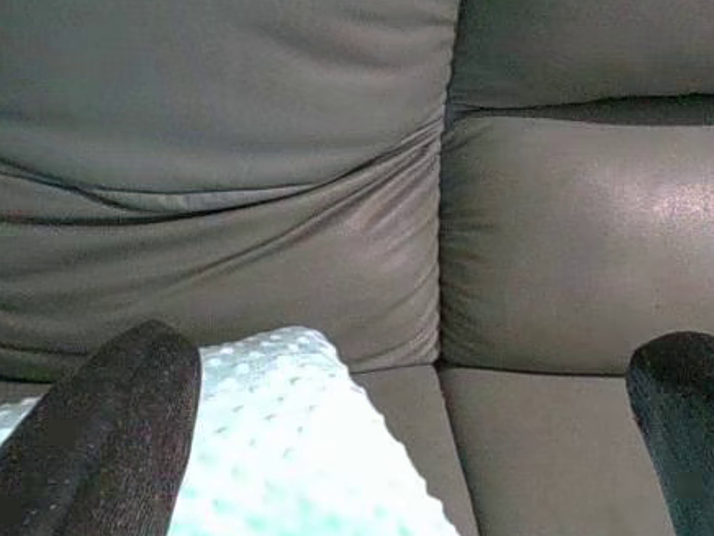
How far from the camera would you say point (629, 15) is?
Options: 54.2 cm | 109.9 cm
54.2 cm
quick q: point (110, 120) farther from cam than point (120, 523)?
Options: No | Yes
Yes
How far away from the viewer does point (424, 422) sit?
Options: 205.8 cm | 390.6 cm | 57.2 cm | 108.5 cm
57.2 cm
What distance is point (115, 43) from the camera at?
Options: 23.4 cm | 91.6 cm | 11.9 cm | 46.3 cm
46.3 cm
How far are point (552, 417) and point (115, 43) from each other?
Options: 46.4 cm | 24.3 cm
46.4 cm
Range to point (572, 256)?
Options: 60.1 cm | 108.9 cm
60.1 cm
